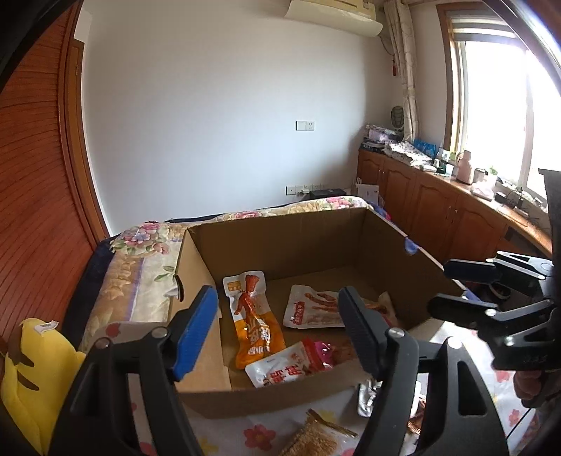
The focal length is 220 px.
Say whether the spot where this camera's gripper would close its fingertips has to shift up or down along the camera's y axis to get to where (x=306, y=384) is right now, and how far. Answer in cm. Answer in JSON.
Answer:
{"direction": "down", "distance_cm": 7.9}

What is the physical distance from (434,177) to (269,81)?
1441mm

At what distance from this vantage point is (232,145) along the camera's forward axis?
1.638 metres

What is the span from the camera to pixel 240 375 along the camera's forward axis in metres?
0.223

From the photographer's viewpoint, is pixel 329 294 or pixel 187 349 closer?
pixel 187 349

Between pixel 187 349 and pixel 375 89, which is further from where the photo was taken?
pixel 375 89

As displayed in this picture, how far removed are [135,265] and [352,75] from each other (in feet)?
7.122

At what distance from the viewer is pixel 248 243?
1.083 feet

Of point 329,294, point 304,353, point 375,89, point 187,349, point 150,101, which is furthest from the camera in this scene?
point 375,89

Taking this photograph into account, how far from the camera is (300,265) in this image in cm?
37.7

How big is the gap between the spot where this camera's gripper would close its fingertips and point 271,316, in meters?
0.178

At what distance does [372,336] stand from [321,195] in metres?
1.932

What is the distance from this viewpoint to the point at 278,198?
2000 mm

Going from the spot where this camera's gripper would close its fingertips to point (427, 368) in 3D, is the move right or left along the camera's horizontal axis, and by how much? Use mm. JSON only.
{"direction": "right", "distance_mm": 58}

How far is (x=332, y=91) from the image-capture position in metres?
1.572

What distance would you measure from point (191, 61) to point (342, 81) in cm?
130.2

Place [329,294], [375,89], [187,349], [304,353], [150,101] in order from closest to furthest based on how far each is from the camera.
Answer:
[187,349], [304,353], [329,294], [150,101], [375,89]

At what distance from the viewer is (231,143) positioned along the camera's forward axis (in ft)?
5.337

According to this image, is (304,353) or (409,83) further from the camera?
(409,83)

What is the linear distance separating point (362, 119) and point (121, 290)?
2223 mm

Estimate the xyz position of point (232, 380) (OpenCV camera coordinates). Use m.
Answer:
(-0.056, 0.182, 0.216)

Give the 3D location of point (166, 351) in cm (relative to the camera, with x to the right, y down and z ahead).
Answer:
(-4.2, 4.5, 6.4)

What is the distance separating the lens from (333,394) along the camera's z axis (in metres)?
0.194

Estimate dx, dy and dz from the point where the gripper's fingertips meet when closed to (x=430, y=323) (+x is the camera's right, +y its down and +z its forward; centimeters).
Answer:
(14.6, 5.3, 2.6)

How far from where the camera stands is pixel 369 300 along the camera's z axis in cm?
32.2

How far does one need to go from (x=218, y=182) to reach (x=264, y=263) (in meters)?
1.571

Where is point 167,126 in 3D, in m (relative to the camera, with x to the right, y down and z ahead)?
(-0.888, -0.843, 1.394)
